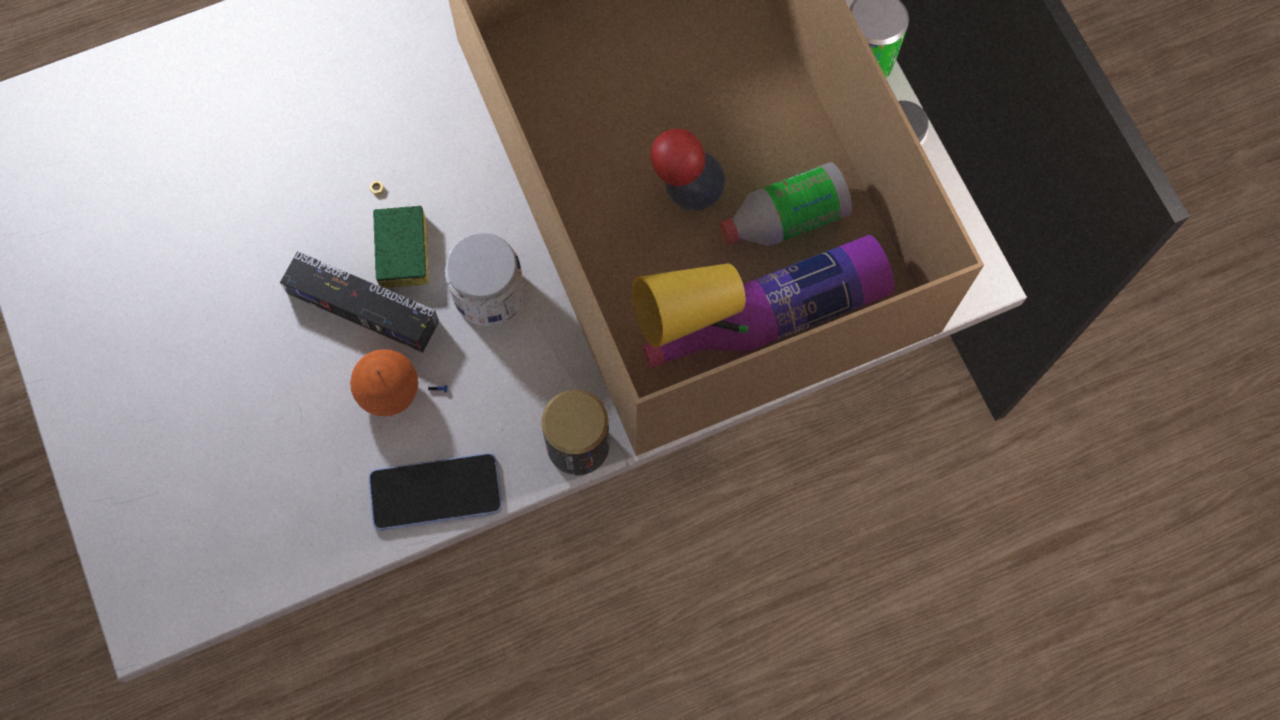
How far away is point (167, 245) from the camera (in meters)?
1.762

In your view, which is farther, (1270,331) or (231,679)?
(1270,331)

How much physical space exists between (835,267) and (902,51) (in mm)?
703

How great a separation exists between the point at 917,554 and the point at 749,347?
2.911 feet

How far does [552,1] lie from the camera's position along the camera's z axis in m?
1.853

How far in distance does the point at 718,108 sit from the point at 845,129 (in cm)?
16.5

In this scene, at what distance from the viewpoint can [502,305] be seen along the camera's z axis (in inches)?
66.00

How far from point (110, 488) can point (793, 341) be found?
31.99 inches

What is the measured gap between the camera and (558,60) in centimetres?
184.0

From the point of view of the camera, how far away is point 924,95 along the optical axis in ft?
7.301

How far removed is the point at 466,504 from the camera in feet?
5.436

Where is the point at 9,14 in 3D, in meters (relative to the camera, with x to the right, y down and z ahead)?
(-1.198, -0.657, 2.727)

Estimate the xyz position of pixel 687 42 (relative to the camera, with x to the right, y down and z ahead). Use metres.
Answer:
(0.061, -0.409, 1.849)

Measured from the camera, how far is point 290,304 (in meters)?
1.740

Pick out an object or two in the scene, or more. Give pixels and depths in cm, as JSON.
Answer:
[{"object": "can", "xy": [576, 432], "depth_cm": 157.9}, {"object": "sponge", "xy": [400, 246], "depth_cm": 173.0}]

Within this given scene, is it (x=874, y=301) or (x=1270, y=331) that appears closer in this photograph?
(x=874, y=301)

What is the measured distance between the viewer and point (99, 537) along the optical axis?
165.1 centimetres

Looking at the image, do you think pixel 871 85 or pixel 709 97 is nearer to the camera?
pixel 871 85
